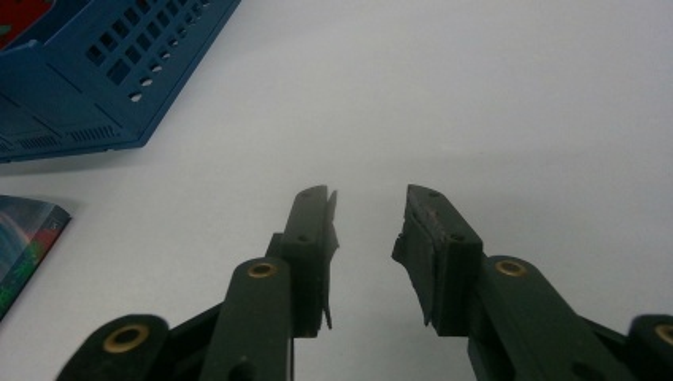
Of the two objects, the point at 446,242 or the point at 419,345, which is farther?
the point at 419,345

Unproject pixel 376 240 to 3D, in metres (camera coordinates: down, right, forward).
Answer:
(0.023, 0.019, 0.161)

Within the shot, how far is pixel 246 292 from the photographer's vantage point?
0.06 metres

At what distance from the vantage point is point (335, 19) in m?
0.30

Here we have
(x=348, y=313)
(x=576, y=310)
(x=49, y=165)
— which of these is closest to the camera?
(x=576, y=310)

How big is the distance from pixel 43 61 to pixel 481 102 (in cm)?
27.7

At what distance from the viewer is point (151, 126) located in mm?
293

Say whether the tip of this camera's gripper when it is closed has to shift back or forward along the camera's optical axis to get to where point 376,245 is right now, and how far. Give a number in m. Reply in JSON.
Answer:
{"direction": "forward", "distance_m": 0.048}

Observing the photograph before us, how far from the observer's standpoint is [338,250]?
0.17 metres

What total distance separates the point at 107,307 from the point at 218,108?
0.16m

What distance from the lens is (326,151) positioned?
0.21 meters

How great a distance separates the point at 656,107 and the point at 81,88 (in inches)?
13.27

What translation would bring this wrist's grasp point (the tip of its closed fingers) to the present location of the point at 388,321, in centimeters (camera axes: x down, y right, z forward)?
(4.6, 1.2, 2.6)

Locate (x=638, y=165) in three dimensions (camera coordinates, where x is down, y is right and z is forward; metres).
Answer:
(-0.010, 0.122, 0.138)

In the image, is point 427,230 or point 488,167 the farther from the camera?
point 488,167

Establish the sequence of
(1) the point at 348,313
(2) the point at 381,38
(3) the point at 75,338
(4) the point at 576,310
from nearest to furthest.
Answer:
(4) the point at 576,310
(1) the point at 348,313
(3) the point at 75,338
(2) the point at 381,38

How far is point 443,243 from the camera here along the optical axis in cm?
7.3

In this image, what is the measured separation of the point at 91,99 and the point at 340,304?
0.24m

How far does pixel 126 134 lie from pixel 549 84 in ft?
0.98

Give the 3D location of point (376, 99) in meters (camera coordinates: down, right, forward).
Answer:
(-0.058, 0.026, 0.218)

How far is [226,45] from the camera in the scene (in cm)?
34.7

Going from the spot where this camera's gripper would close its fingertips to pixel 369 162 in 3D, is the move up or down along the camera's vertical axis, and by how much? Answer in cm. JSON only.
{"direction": "up", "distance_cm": 2.2}

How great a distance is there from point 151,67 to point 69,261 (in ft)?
0.58

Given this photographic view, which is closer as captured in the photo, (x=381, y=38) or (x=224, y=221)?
(x=224, y=221)

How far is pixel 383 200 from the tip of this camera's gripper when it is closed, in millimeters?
62

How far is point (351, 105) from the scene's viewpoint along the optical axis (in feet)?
0.73

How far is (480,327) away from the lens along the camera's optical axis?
0.228ft
